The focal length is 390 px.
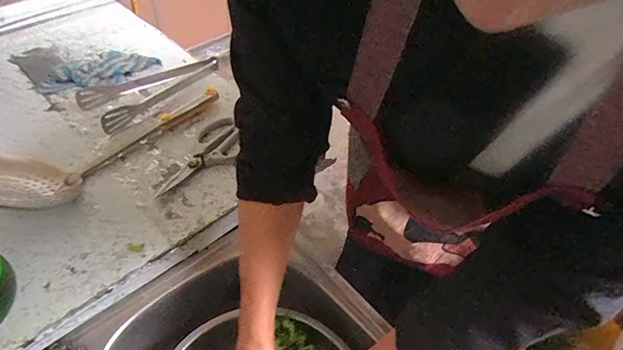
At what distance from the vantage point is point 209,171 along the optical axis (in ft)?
1.98

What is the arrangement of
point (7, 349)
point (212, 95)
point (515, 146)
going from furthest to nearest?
point (212, 95) → point (7, 349) → point (515, 146)

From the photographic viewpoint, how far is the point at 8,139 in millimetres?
609

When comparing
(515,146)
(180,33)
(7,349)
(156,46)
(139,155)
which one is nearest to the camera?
(515,146)

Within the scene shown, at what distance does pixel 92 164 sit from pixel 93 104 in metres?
0.15

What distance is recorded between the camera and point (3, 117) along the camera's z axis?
0.65 metres

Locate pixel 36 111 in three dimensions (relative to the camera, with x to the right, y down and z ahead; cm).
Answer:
(-49.8, -11.6, 67.3)

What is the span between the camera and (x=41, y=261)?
471mm

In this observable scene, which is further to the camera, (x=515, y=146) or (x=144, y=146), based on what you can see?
(x=144, y=146)

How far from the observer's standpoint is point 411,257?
733 mm

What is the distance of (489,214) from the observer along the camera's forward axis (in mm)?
322

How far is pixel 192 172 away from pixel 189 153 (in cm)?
5.3

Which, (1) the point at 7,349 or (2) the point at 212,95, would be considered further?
(2) the point at 212,95

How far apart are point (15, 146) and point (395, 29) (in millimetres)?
635

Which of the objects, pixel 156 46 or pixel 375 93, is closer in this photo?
pixel 375 93

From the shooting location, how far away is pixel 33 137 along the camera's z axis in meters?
0.62

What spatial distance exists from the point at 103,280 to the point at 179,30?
158.3 centimetres

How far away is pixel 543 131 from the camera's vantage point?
0.886 feet

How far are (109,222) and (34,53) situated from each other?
1.715ft

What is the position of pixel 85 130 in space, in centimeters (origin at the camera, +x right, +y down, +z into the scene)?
(-39.2, -7.8, 65.0)

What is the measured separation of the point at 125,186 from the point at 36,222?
0.13 meters

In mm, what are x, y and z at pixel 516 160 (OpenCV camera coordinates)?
(149, -10, 302)

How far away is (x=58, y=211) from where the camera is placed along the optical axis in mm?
515
